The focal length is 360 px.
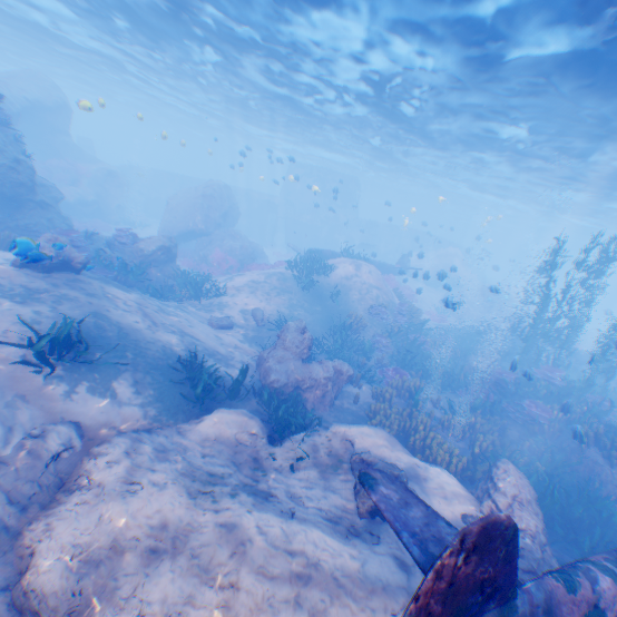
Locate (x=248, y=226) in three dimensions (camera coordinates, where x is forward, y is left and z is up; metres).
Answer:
(43.83, 7.22, 9.88)

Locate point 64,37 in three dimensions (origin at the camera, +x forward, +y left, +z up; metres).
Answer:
(26.48, 17.50, 19.38)

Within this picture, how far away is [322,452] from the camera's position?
883 cm

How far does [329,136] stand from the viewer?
34.7 meters

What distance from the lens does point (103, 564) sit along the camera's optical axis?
5189 millimetres

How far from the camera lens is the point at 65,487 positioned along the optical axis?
6269 mm

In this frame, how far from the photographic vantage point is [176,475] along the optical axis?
21.3 feet

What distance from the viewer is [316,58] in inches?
693

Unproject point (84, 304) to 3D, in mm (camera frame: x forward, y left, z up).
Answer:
(9840, 6098, 86)

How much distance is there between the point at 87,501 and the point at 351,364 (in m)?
11.1

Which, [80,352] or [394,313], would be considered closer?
[80,352]

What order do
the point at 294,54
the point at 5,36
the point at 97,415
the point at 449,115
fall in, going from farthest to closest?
1. the point at 5,36
2. the point at 449,115
3. the point at 294,54
4. the point at 97,415

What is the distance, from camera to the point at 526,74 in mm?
13538

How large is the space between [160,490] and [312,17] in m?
16.5

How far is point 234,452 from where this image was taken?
25.8ft

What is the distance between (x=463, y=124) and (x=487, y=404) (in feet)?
53.7

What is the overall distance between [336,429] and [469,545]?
624cm

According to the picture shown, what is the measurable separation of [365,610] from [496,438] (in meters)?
8.46

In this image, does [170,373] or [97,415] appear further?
[170,373]

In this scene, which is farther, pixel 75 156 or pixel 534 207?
pixel 534 207

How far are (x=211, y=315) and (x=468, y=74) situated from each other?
48.1 feet

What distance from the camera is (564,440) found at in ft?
38.7

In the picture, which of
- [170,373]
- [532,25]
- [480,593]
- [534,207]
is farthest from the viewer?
[534,207]
